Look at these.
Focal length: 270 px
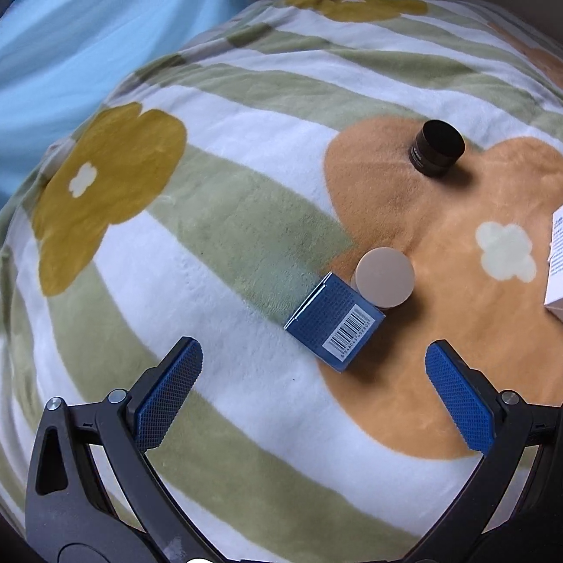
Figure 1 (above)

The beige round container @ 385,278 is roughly 3.3 centimeters across.
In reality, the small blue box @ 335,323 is 3.7 centimeters wide.
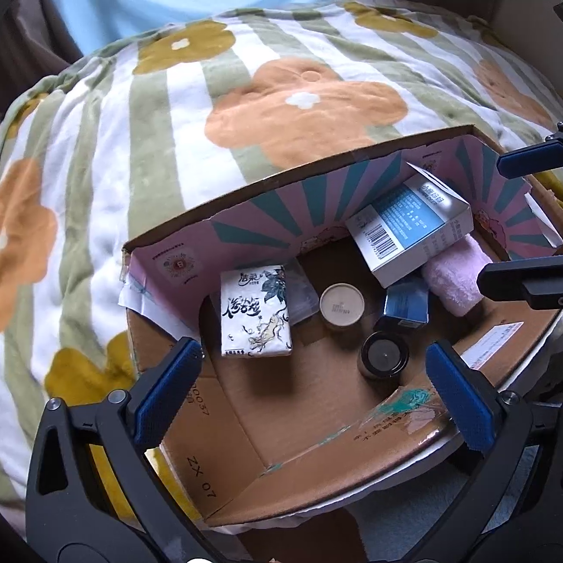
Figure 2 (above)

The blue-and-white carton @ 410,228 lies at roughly 18.9 centimeters from the camera.
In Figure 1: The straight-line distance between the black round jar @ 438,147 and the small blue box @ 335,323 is 13.9 centimeters.
